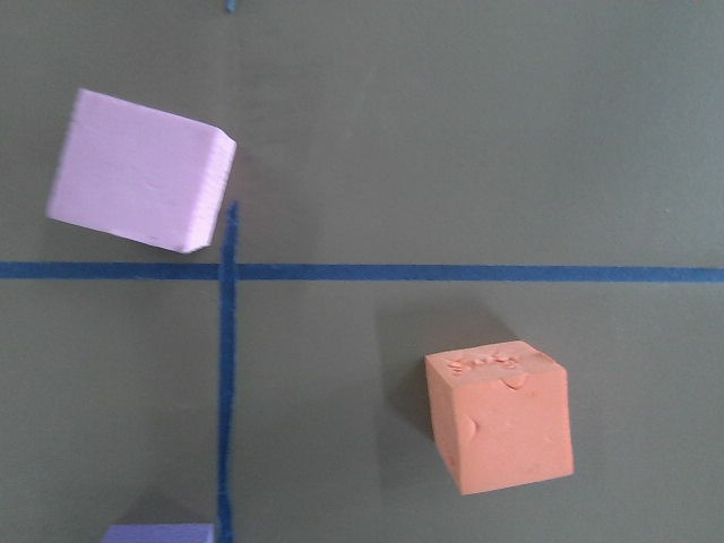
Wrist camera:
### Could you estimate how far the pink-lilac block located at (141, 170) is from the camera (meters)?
0.233 meters

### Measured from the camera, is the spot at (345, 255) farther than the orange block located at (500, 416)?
yes

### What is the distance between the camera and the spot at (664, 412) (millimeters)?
343 millimeters

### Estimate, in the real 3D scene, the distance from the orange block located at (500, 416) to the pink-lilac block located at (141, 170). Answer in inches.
8.1 inches

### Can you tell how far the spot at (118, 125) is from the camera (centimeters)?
23.0 centimeters

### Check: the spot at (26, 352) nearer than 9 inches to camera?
no

